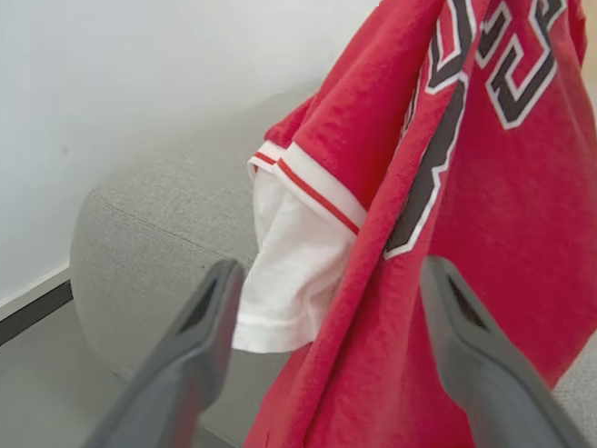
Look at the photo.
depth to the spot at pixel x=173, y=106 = 84.3 cm
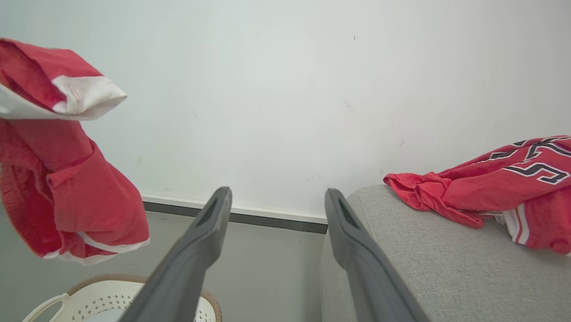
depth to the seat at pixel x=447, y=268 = 26.8 cm
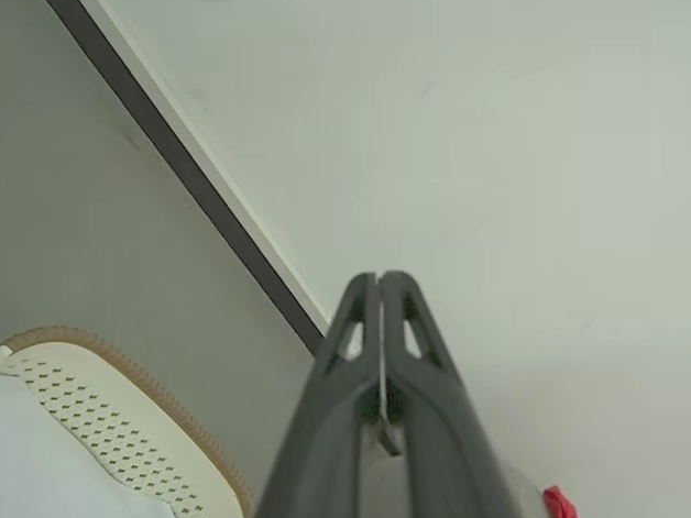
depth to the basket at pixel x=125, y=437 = 48.9 cm
